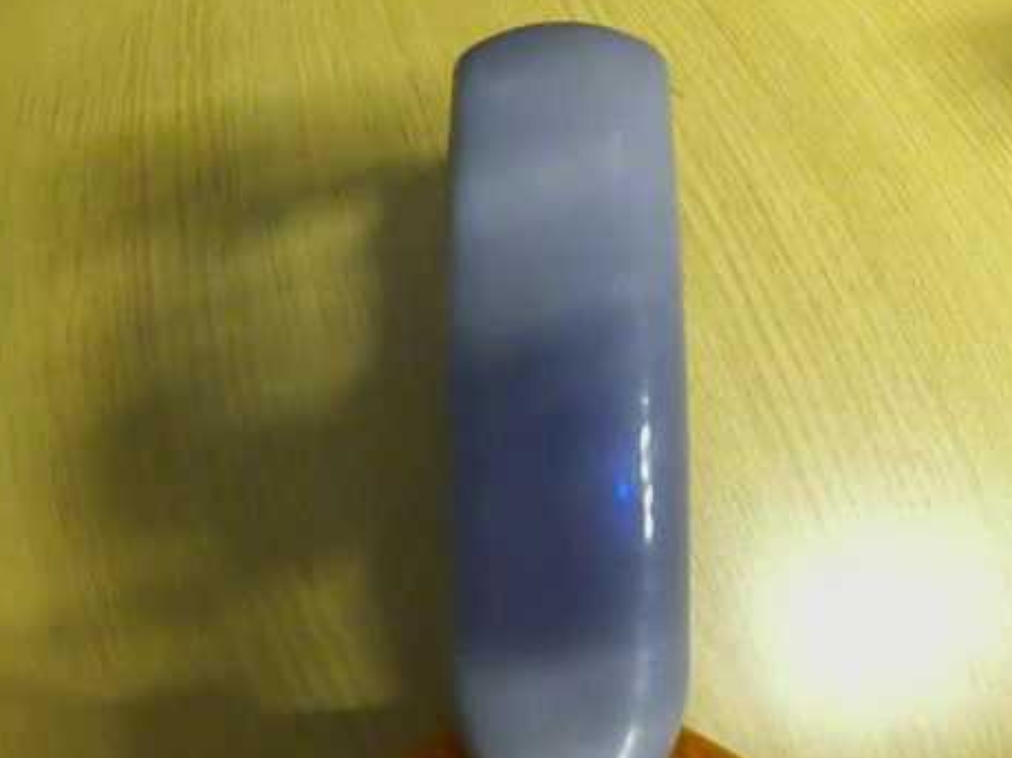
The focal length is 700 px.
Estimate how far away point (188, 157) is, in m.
0.156
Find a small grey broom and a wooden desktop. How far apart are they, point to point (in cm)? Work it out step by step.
Small grey broom: pixel (569, 419), depth ≈ 10.2 cm
Wooden desktop: pixel (159, 265), depth ≈ 15.0 cm
Gap in the image plane ≈ 11.0 cm
Depth gap = 15.0 − 10.2 = 4.8 cm
Total distance = √(gap in the image plane² + depth gap²) = √(11.0² + 4.8²) = 12.0 cm
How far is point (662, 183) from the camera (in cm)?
11.2
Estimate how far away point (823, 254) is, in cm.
15.5
